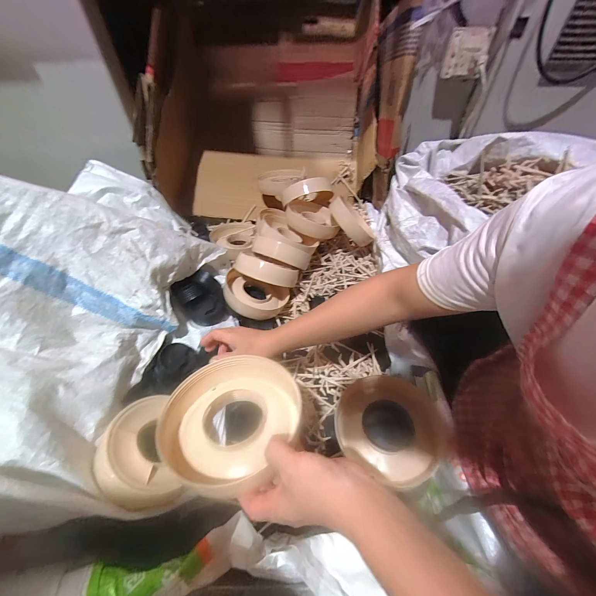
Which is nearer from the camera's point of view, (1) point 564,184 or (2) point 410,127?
(1) point 564,184

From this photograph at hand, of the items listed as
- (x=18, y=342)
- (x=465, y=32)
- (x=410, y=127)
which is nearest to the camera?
(x=18, y=342)

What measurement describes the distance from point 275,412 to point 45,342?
378 millimetres

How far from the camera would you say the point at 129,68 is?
0.88 m

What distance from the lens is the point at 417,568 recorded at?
0.614 feet

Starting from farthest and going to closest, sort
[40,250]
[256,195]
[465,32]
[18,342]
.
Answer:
[256,195] → [465,32] → [40,250] → [18,342]

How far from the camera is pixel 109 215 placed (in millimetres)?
480

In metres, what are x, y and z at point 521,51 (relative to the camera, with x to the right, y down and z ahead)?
(0.451, -0.497, 0.544)

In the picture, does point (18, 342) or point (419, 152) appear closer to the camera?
point (18, 342)

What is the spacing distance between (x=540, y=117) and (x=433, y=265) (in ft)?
2.04

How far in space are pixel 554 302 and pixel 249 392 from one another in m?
0.33

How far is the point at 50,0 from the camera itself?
624 millimetres

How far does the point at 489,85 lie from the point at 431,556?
0.85 m

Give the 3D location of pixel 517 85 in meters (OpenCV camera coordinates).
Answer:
(0.478, -0.463, 0.588)

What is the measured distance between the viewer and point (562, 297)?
0.22 metres

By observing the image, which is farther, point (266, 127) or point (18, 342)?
point (266, 127)

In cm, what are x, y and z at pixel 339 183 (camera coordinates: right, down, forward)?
(13.8, -38.2, 90.3)

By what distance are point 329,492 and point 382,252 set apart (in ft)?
1.90

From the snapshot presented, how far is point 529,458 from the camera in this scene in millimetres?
330

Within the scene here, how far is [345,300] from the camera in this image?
0.40m

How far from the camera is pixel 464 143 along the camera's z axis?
0.65 m

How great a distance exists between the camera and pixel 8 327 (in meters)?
0.39

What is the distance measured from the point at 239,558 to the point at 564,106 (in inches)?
40.31
